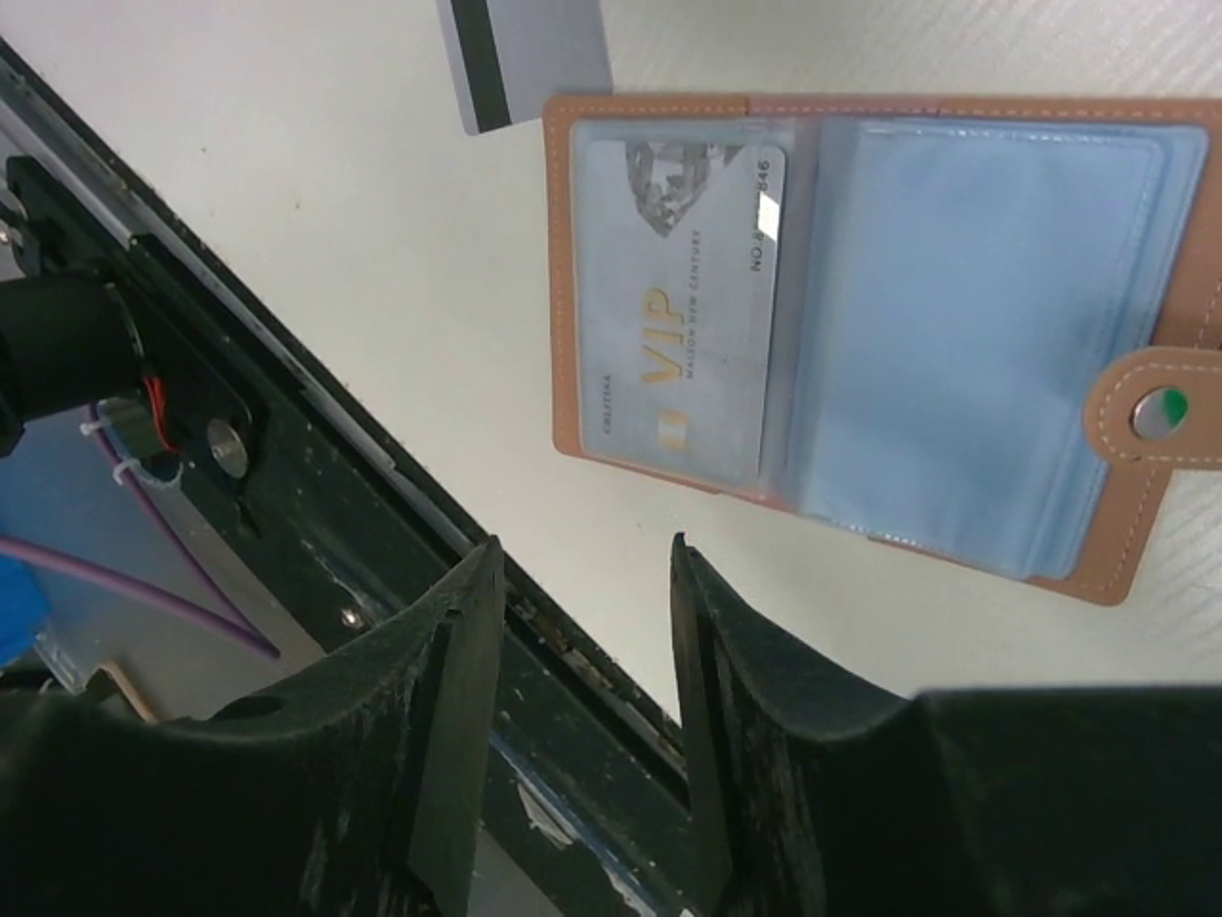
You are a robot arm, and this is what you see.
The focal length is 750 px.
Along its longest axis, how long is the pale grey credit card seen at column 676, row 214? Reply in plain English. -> The physical length of the pale grey credit card seen at column 676, row 214 comes to roughly 0.088 metres.
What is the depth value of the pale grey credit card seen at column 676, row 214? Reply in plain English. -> The pale grey credit card seen at column 676, row 214 sits 0.188 metres from the camera.
